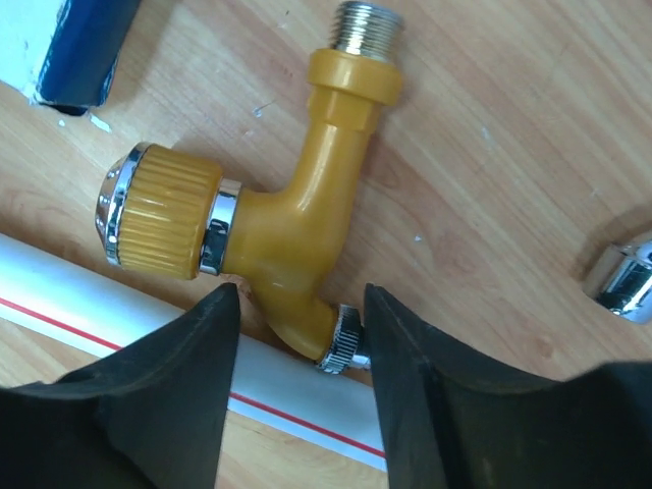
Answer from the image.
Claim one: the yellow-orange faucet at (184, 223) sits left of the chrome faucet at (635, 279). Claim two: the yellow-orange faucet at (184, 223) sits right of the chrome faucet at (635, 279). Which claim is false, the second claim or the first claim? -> the second claim
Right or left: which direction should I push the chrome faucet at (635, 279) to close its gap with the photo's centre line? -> left
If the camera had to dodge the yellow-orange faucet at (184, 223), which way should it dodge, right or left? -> right
